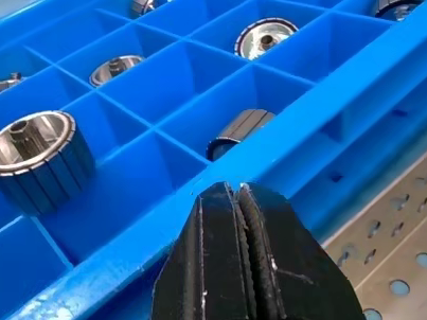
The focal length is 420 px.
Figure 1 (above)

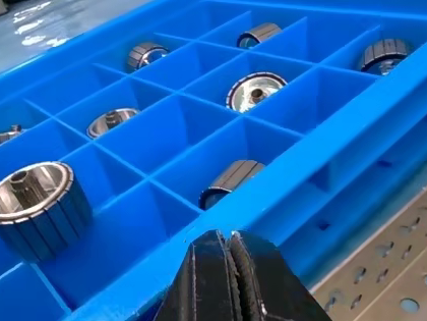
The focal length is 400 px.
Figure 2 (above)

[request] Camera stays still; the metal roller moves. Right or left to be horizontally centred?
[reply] right
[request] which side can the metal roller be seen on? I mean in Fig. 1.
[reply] left
